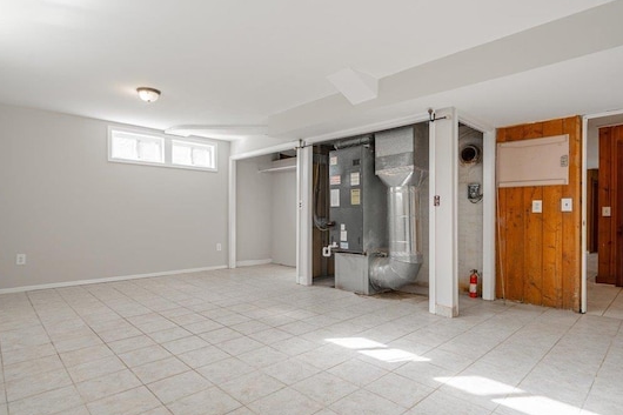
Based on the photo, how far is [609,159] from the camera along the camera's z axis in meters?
5.44

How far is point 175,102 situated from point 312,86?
1.95 metres

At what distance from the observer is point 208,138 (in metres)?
6.78

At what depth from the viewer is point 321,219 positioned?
19.6 ft

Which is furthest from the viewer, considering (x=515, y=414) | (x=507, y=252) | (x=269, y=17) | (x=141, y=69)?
(x=507, y=252)

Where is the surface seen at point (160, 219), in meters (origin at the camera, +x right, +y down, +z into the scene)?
(-2.71, 0.21, 6.10)

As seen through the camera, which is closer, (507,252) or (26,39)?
(26,39)

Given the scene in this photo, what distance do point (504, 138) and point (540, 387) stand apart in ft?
10.8

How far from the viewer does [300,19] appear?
2.63 metres

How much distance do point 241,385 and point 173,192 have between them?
15.7ft

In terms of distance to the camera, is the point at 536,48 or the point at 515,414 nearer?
the point at 515,414

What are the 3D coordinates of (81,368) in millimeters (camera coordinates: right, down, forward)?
(-1658, 1162, 2436)

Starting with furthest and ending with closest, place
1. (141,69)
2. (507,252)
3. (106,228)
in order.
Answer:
(106,228) → (507,252) → (141,69)

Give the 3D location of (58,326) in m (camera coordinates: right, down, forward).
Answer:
(-2.50, 1.17, 3.34)

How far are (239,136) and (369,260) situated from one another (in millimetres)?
3573

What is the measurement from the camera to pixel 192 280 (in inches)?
224

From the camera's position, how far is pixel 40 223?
192 inches

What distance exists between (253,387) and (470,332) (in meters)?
2.17

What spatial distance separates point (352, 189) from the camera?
16.6 ft

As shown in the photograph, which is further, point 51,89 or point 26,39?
point 51,89

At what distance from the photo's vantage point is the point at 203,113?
5182 millimetres

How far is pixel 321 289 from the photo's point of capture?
16.8ft

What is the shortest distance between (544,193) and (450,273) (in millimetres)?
1667
